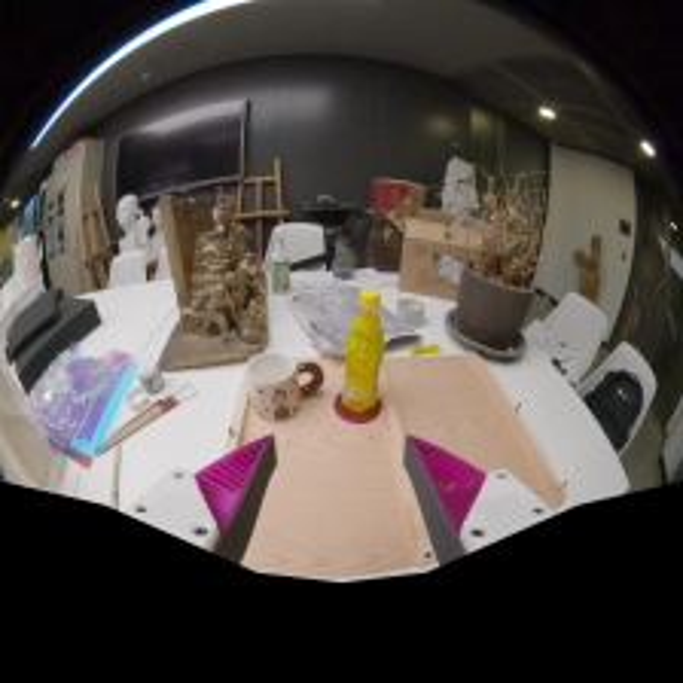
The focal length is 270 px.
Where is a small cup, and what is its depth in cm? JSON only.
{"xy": [275, 394], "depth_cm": 42.0}
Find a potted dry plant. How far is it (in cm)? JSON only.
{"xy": [495, 297], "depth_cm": 57.3}
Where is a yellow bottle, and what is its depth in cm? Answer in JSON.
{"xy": [364, 343], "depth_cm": 39.7}
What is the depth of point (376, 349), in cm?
40.3
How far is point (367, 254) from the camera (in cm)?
214.6
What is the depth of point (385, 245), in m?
2.076
